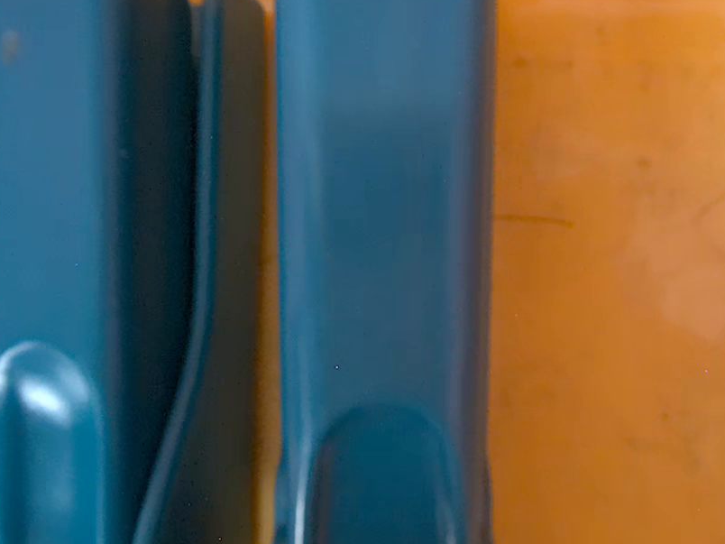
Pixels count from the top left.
Operator: depth from camera for the surface at x=85, y=319
Measure in inches. Leave out the unit.
Robot: 2.9
Operator: depth from camera for the surface at x=116, y=410
Measure in inches. Leave out the unit.
Robot: 3.0
Operator: depth from camera for the surface at x=115, y=328
Measure in inches. Leave out the unit.
Robot: 2.9
Operator: depth from camera for the surface at x=679, y=89
Measure in inches. Leave out the unit.
Robot: 3.2
Operator: depth from camera for the surface at x=233, y=153
Measure in inches. Leave out the unit.
Robot: 3.5
